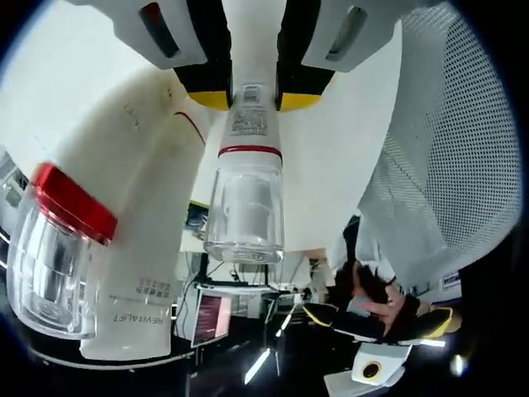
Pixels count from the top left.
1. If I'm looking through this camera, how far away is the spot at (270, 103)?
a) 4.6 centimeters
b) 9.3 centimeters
b) 9.3 centimeters
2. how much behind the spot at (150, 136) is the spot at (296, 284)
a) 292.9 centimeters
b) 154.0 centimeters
b) 154.0 centimeters
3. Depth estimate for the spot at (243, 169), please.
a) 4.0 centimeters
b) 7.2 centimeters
b) 7.2 centimeters
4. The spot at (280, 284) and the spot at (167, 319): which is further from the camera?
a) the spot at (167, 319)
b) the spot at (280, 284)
b) the spot at (280, 284)
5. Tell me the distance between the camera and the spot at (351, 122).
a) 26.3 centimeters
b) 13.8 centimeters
b) 13.8 centimeters
